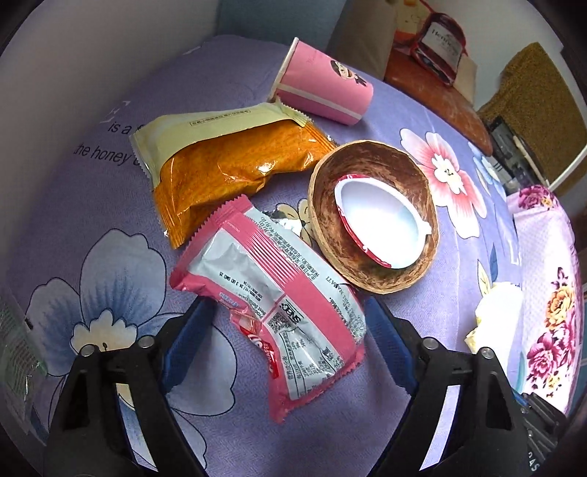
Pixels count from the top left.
* **depth reading for the pink wrapper at (279, 294):** 9 cm
* **viewer distance to the spot at (288, 418):** 10 cm
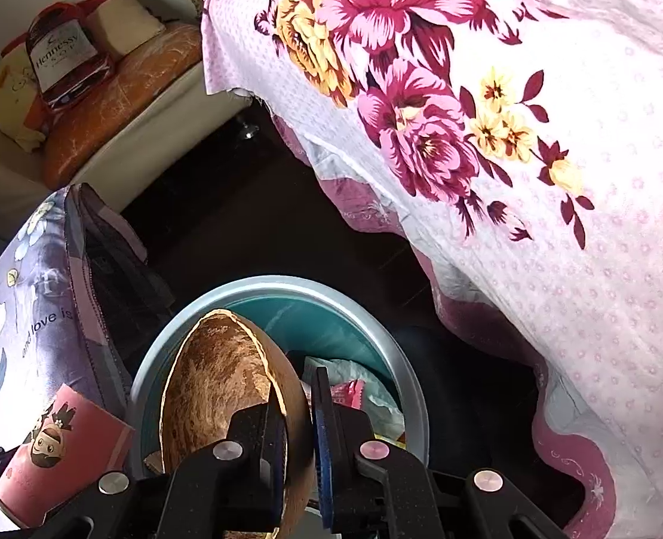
* **depth reading for the spot at (283, 174):** 103 cm
* **viewer distance to the pink rose cover at (573, 141):** 13 cm
